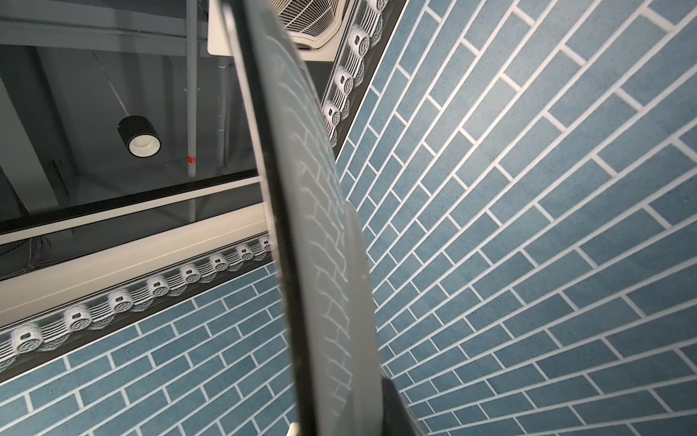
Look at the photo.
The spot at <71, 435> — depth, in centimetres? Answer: 55.3cm.
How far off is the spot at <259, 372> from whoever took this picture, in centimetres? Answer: 74.1cm.
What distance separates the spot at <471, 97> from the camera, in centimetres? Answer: 47.6cm.
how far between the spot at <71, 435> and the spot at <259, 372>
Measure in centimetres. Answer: 35.4cm.
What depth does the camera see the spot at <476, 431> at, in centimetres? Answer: 65.7cm.
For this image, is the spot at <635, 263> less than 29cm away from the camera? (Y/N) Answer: N.
